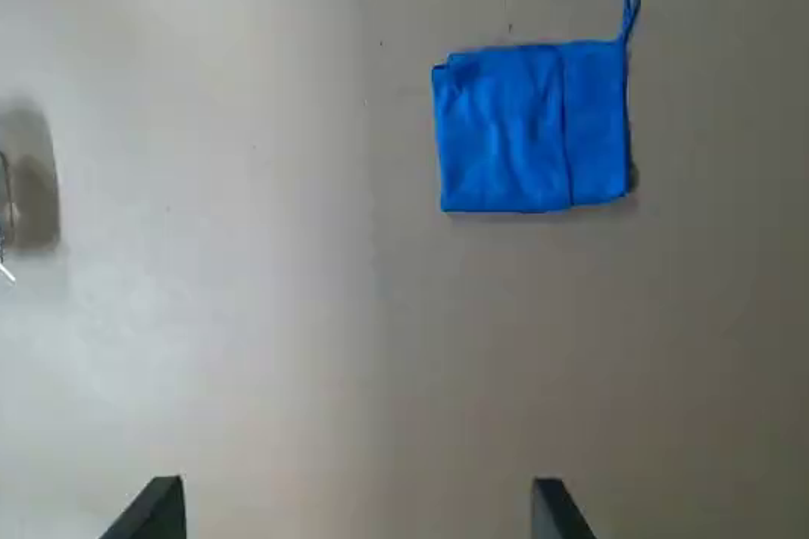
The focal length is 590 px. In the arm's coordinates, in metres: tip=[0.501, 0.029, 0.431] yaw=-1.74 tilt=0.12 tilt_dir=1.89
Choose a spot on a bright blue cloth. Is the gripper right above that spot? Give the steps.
Bright blue cloth: pixel (532, 117)
Spot straight below the gripper: (433, 259)
Error right in the image ~ 0.089 m
Error up in the image ~ 0.132 m
Image right, in the arm's axes = (cos(yaw), sin(yaw)) = (cos(-1.74), sin(-1.74)) = (-0.168, -0.986)
Image up, in the arm's axes = (-sin(yaw), cos(yaw)) = (0.986, -0.168)
Move = error right * image right + error up * image up = 0.089 * (-0.168, -0.986) + 0.132 * (0.986, -0.168) = (0.115, -0.110) m
Goal = tip + move = (0.501, 0.029) + (0.115, -0.110) = (0.616, -0.081) m
Length of the move = sqrt(0.115**2 + (-0.110)**2) = 0.159 m
Lined up (within 0.02 m)? 0.159 >= 0.02, so no
